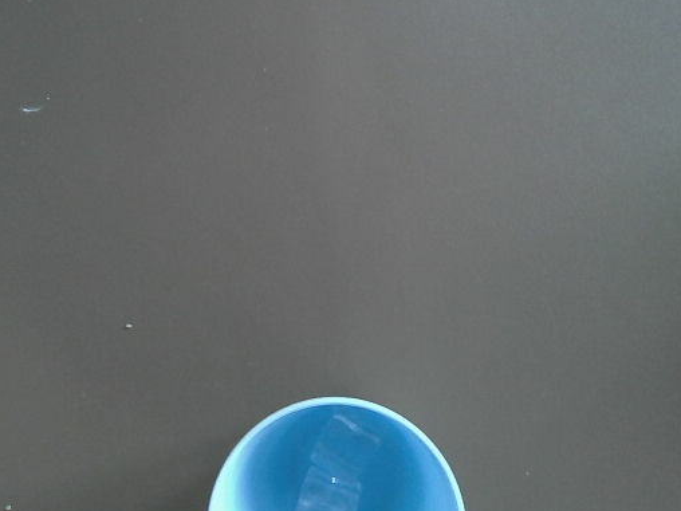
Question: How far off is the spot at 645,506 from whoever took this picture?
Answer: 0.262 meters

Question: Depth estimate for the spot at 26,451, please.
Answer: 0.274 meters

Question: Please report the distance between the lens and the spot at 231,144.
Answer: 0.288 meters

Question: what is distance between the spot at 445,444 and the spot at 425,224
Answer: 0.095 meters

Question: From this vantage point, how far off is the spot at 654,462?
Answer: 0.264 meters

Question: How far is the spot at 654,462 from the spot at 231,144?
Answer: 0.230 meters

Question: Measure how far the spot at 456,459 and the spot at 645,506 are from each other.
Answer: 0.079 meters

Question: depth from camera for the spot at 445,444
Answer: 0.268 meters

